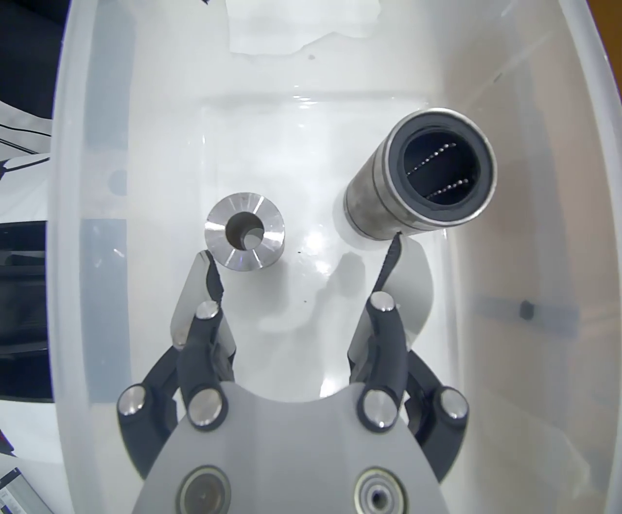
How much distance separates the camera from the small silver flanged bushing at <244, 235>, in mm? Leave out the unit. 123
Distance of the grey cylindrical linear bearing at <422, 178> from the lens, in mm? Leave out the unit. 116
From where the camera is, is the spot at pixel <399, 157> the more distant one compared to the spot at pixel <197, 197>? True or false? False
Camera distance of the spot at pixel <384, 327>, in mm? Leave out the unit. 77
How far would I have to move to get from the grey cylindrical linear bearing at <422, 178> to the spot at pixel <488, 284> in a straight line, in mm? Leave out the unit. 77
